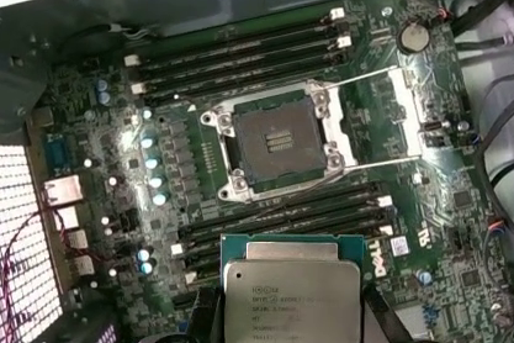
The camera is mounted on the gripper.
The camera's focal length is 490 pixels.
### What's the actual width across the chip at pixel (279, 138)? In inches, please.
2.3

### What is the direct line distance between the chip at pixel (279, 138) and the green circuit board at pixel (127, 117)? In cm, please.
11.0

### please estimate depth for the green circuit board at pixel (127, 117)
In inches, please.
13.9

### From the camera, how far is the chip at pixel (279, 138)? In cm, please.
35.2

